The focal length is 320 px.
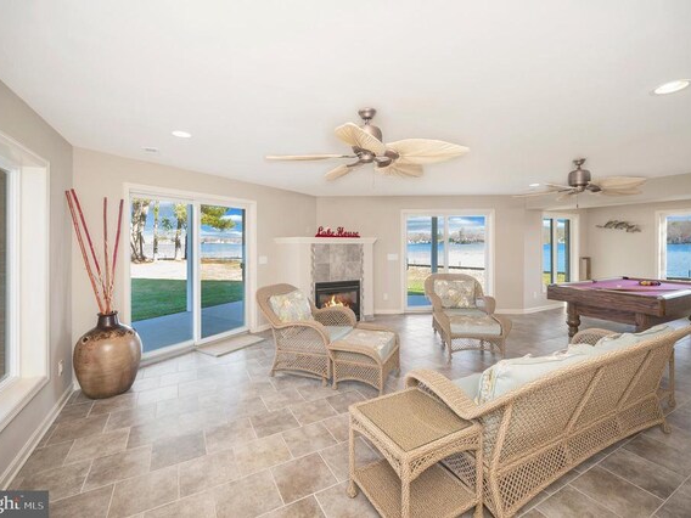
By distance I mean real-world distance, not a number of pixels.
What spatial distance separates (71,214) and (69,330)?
1.12 metres

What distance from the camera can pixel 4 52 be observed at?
169 cm

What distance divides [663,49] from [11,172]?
4321mm

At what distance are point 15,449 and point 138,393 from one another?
40.6 inches

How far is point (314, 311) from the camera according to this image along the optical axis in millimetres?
3875

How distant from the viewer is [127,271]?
3679mm

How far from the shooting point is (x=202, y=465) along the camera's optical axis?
2.07 meters

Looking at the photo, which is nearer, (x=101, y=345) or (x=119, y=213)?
(x=101, y=345)

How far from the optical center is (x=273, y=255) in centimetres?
543

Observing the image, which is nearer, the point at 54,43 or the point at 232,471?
the point at 54,43

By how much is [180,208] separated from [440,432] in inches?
174

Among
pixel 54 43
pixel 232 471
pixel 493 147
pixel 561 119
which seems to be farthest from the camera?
pixel 493 147

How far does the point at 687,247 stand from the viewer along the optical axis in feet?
19.7

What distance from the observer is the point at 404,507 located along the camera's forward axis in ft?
4.68

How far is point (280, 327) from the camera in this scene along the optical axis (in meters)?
3.29

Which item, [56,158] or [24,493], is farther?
[56,158]

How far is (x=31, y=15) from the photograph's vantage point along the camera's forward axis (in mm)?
1428

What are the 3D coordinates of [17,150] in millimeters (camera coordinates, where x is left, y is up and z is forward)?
(2237, 744, 2222)

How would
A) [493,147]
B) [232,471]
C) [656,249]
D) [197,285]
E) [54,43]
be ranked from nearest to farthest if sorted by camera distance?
1. [54,43]
2. [232,471]
3. [493,147]
4. [197,285]
5. [656,249]

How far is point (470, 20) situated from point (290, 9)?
2.59 feet

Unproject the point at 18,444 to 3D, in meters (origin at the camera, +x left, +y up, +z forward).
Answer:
(2.13, -1.21, 2.12)

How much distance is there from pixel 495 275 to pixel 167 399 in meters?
5.90

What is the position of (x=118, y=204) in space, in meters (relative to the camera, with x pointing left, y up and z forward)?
(2.50, 0.60, 3.56)
